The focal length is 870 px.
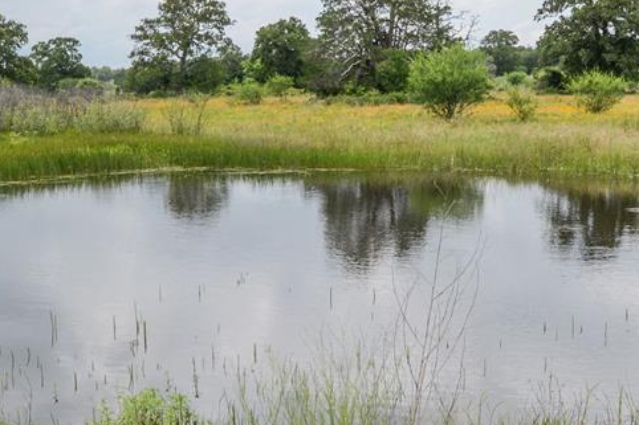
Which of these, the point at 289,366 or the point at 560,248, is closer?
the point at 289,366

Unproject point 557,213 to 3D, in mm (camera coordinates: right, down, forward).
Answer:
(4417, 27, 16018)

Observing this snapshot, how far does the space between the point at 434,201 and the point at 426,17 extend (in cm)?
4203

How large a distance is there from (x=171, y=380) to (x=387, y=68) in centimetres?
4670

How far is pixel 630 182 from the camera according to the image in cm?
2018

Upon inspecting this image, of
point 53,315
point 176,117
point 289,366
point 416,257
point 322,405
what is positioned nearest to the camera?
point 322,405

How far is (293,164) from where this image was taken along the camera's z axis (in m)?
23.2

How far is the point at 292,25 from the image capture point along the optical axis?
6679 cm

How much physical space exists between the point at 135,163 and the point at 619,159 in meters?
12.3

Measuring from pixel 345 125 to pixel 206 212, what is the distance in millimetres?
13947

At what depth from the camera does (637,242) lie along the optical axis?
1309cm

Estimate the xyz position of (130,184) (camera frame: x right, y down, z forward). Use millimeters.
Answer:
(-4260, -620, 19878)

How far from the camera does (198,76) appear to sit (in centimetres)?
6007

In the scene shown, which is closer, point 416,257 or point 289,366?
point 289,366

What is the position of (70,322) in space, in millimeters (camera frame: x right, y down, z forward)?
(-2505, 1114, 8837)

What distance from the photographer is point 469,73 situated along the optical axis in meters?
32.8

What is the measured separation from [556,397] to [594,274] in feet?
15.6

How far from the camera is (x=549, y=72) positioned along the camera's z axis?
2155 inches

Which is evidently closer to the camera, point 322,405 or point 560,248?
point 322,405

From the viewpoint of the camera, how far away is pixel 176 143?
2435cm

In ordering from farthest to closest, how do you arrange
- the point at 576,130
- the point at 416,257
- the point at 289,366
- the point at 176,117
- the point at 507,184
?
1. the point at 176,117
2. the point at 576,130
3. the point at 507,184
4. the point at 416,257
5. the point at 289,366

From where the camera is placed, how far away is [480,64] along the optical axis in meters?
33.5

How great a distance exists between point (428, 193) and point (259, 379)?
39.6 ft
